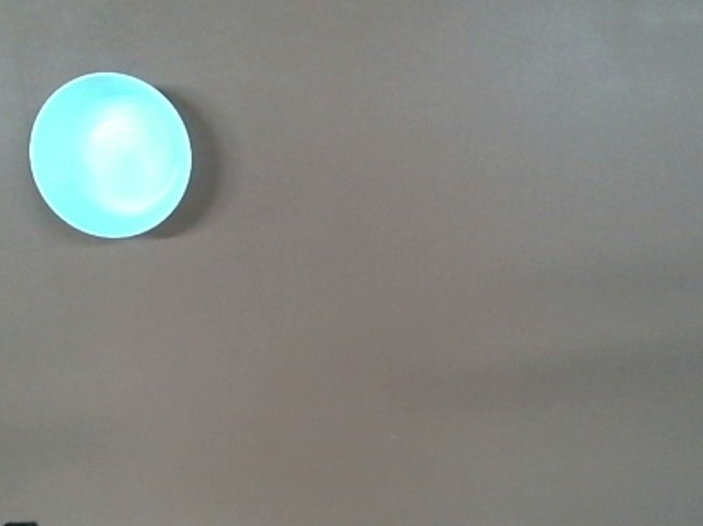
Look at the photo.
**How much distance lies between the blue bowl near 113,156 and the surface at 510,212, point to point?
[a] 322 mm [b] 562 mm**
[a]

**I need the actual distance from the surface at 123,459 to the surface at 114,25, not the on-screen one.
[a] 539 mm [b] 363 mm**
[b]

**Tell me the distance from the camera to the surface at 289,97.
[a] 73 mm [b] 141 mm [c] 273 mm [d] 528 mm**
[d]

